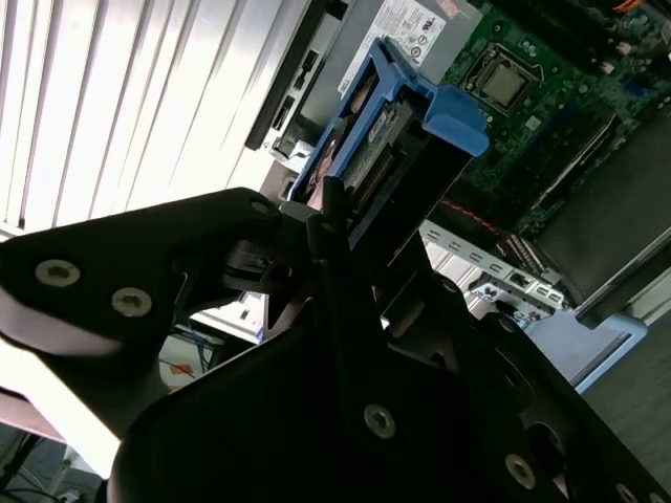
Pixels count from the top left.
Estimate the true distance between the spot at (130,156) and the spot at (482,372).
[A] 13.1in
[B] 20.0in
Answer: B
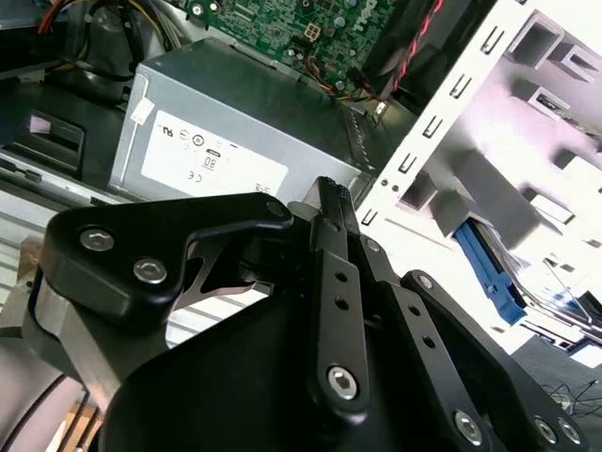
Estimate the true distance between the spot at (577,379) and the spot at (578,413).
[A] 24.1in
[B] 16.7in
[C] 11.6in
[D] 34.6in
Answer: C
